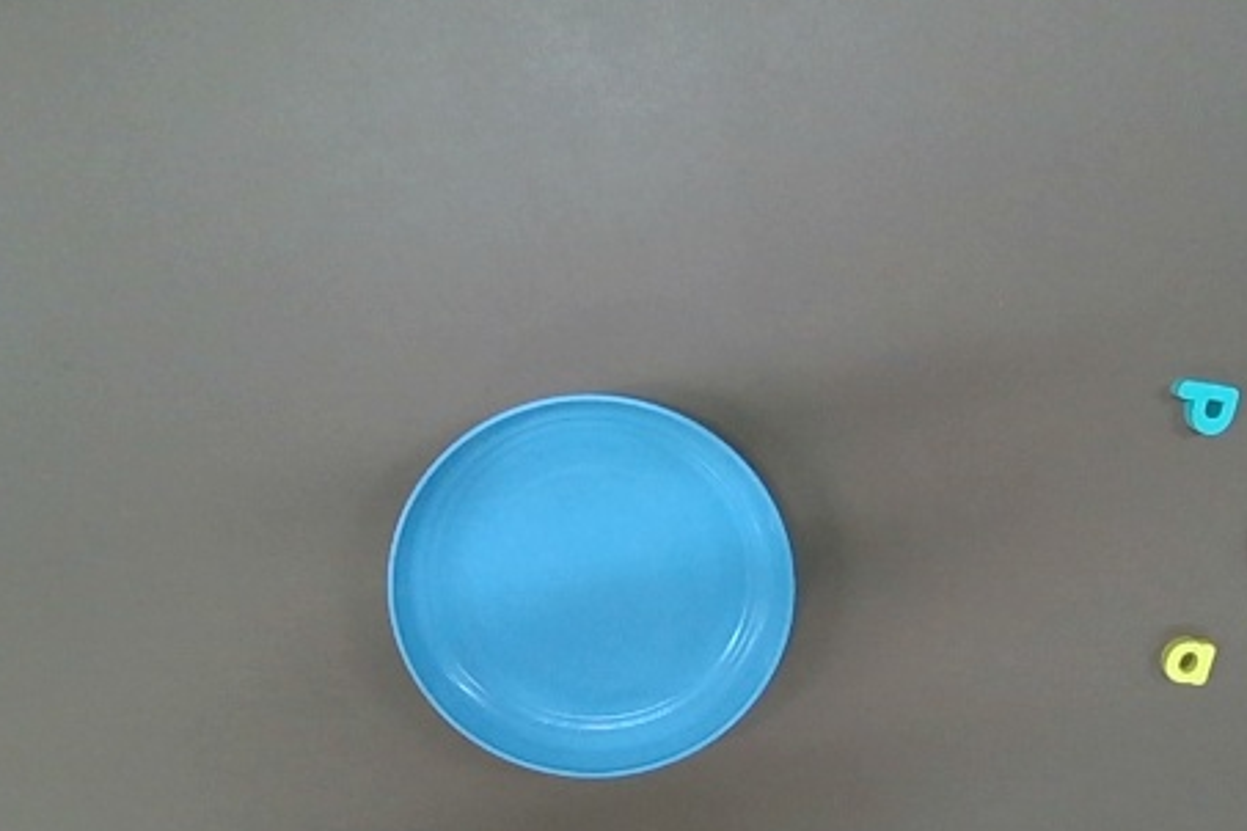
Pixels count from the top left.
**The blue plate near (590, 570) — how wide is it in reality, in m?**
approx. 0.198 meters

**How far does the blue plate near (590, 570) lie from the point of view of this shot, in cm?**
approx. 53.7 centimeters

